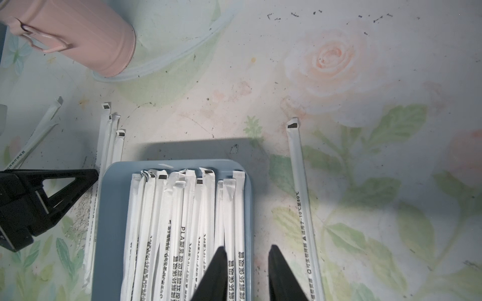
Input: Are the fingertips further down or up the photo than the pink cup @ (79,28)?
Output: down
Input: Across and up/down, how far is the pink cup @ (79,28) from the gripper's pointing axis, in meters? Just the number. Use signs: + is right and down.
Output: (-0.204, -0.126)
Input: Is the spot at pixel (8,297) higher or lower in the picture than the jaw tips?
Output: lower
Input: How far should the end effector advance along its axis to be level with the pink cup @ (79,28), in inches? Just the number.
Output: 7.4
